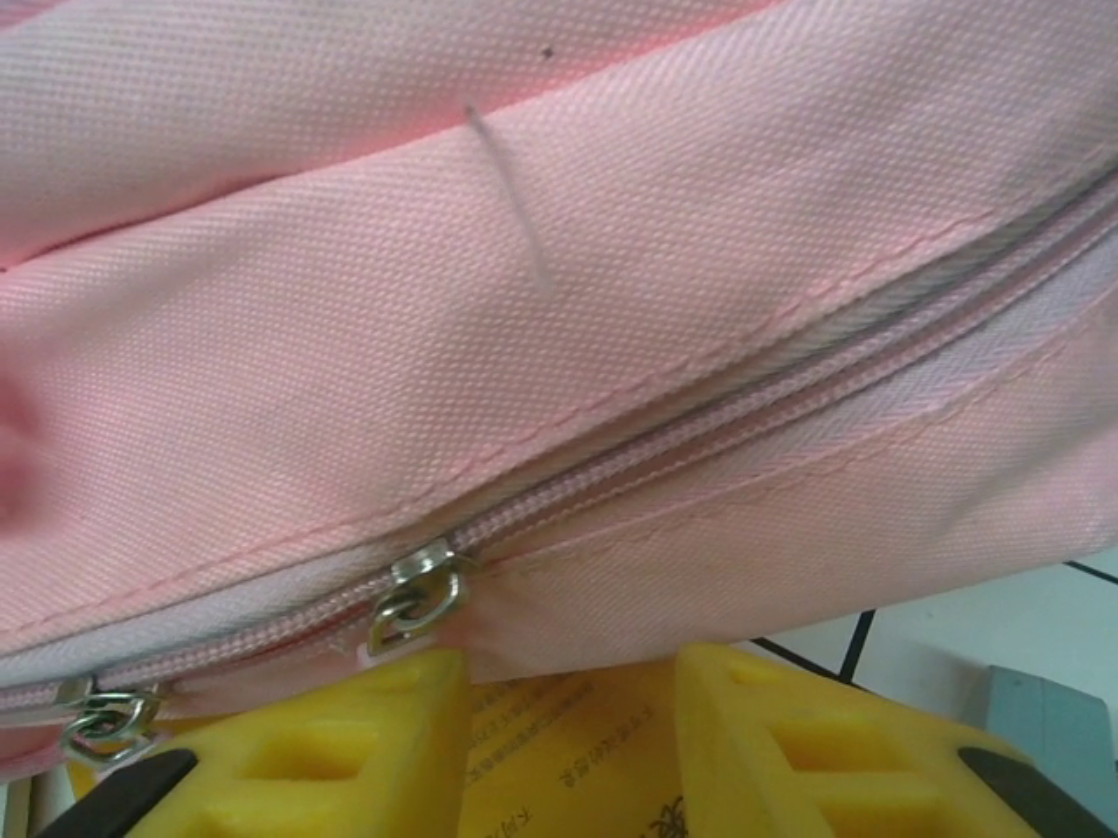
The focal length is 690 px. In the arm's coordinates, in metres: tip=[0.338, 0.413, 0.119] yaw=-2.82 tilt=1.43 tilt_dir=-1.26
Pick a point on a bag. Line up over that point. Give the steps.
Bag: at (650, 323)
Where the gripper would land: (573, 680)
Error right in the picture ≈ 0.007 m
Error up in the picture ≈ 0.007 m
Picture right, in the arm's axes = (cos(yaw), sin(yaw)) = (cos(-2.82), sin(-2.82)) = (-0.949, -0.316)
Picture up, in the arm's axes = (-sin(yaw), cos(yaw)) = (0.316, -0.949)
Move = error right × picture right + error up × picture up = 0.007 × (-0.949, -0.316) + 0.007 × (0.316, -0.949) = (-0.004, -0.009) m
Goal = tip + move = (0.338, 0.413) + (-0.004, -0.009) = (0.334, 0.404) m
Length of the move = √((-0.004)² + (-0.009)²) = 0.010 m
Lined up before the move (within 0.02 m)? 0.010 < 0.02, so yes
